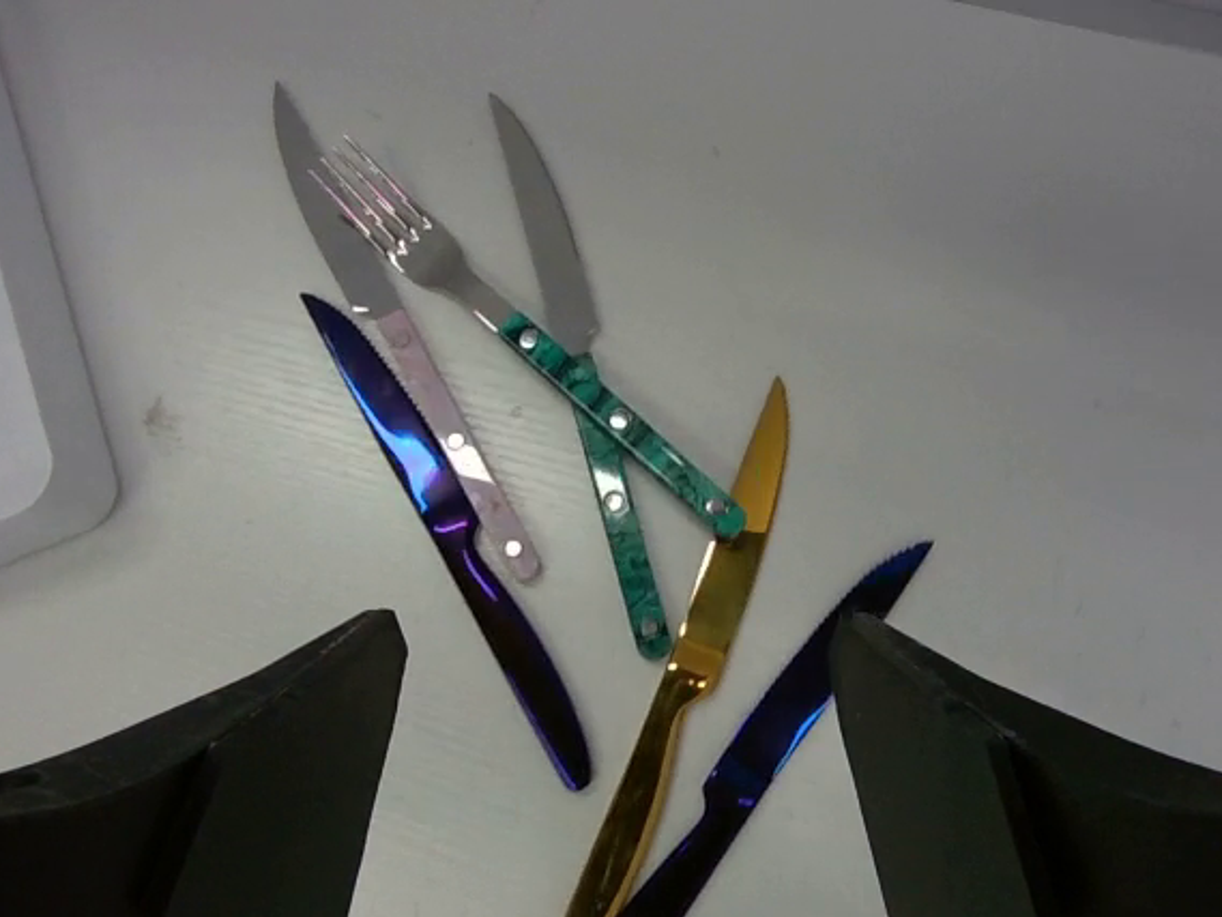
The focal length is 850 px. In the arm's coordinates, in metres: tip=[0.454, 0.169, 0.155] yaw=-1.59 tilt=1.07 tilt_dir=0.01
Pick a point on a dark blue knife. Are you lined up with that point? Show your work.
Dark blue knife: at (782, 741)
Going straight down, the gripper lands at: (635, 662)
Gap right in the picture ≈ 0.050 m
Gap up in the picture ≈ -0.027 m
Picture right, in the arm's axes = (cos(yaw), sin(yaw)) = (cos(-1.59), sin(-1.59)) = (-0.019, -1.000)
Picture up, in the arm's axes = (-sin(yaw), cos(yaw)) = (1.000, -0.019)
Move = gap right × picture right + gap up × picture up = 0.050 × (-0.019, -1.000) + (-0.027) × (1.000, -0.019) = (-0.028, -0.049) m
New position = tip + move = (0.454, 0.169) + (-0.028, -0.049) = (0.426, 0.120) m
Distance to move = √((-0.028)² + (-0.049)²) = 0.056 m
Lined up (within 0.02 m)? 0.056 ≥ 0.02, so no
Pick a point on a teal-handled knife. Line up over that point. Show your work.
Teal-handled knife: at (623, 535)
Going straight down, the gripper lands at: (635, 662)
Gap right in the picture ≈ -0.004 m
Gap up in the picture ≈ 0.044 m
Picture right, in the arm's axes = (cos(yaw), sin(yaw)) = (cos(-1.59), sin(-1.59)) = (-0.019, -1.000)
Picture up, in the arm's axes = (-sin(yaw), cos(yaw)) = (1.000, -0.019)
Move = gap right × picture right + gap up × picture up = -0.004 × (-0.019, -1.000) + 0.044 × (1.000, -0.019) = (0.044, 0.003) m
New position = tip + move = (0.454, 0.169) + (0.044, 0.003) = (0.498, 0.172) m
Distance to move = √(0.044² + 0.003²) = 0.044 m
Lined up to begin with (within 0.02 m)? 0.044 ≥ 0.02, so no
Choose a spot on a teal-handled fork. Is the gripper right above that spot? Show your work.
Teal-handled fork: at (615, 413)
Going straight down, the gripper lands at: (635, 662)
Gap right in the picture ≈ -0.007 m
Gap up in the picture ≈ 0.086 m
Picture right, in the arm's axes = (cos(yaw), sin(yaw)) = (cos(-1.59), sin(-1.59)) = (-0.019, -1.000)
Picture up, in the arm's axes = (-sin(yaw), cos(yaw)) = (1.000, -0.019)
Move = gap right × picture right + gap up × picture up = -0.007 × (-0.019, -1.000) + 0.086 × (1.000, -0.019) = (0.086, 0.005) m
New position = tip + move = (0.454, 0.169) + (0.086, 0.005) = (0.540, 0.174) m
Distance to move = √(0.086² + 0.005²) = 0.086 m
Lined up (within 0.02 m)? 0.086 ≥ 0.02, so no
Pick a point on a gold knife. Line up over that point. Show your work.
Gold knife: at (688, 683)
Going straight down, the gripper lands at: (635, 662)
Gap right in the picture ≈ 0.018 m
Gap up in the picture ≈ -0.008 m
Picture right, in the arm's axes = (cos(yaw), sin(yaw)) = (cos(-1.59), sin(-1.59)) = (-0.019, -1.000)
Picture up, in the arm's axes = (-sin(yaw), cos(yaw)) = (1.000, -0.019)
Move = gap right × picture right + gap up × picture up = 0.018 × (-0.019, -1.000) + (-0.008) × (1.000, -0.019) = (-0.008, -0.018) m
New position = tip + move = (0.454, 0.169) + (-0.008, -0.018) = (0.446, 0.151) m
Distance to move = √((-0.008)² + (-0.018)²) = 0.01970 m
Lined up to begin with (within 0.02 m)? 0.01970 < 0.02, so yes
